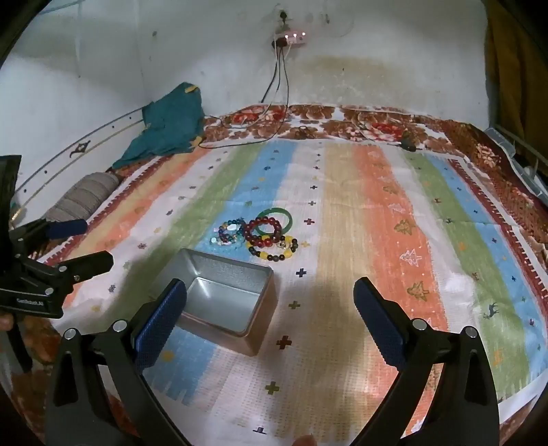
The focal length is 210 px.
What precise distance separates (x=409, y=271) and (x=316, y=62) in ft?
3.21

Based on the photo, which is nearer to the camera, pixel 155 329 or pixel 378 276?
pixel 155 329

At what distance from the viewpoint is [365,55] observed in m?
0.68

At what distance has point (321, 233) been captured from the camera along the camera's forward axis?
1.200 feet

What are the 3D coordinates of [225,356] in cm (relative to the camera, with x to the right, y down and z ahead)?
(-5.8, 15.9, 21.4)

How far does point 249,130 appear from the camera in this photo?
0.88 metres

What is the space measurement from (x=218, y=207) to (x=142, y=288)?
0.805 ft

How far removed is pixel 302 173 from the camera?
0.55 meters

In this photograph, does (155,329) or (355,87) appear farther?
(355,87)

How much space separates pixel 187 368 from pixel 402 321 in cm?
24.3

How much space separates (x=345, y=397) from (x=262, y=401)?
0.09 metres

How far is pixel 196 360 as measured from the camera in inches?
8.12

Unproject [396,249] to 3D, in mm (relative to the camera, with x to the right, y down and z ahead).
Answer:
(210, 44, 317)

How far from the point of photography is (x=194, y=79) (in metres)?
0.95

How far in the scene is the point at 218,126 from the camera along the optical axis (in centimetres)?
96.1

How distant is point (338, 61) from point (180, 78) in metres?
0.90

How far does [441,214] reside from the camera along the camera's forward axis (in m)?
0.37

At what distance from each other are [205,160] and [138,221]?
0.34 metres

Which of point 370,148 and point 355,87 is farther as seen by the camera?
point 355,87

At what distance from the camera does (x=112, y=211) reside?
0.53 metres

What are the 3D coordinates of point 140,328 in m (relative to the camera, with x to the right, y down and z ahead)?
(-0.052, 0.040, 0.062)

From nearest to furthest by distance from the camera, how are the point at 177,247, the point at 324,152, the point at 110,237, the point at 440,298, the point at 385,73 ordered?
the point at 440,298 < the point at 177,247 < the point at 110,237 < the point at 324,152 < the point at 385,73

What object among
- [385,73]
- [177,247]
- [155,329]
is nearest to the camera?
[155,329]
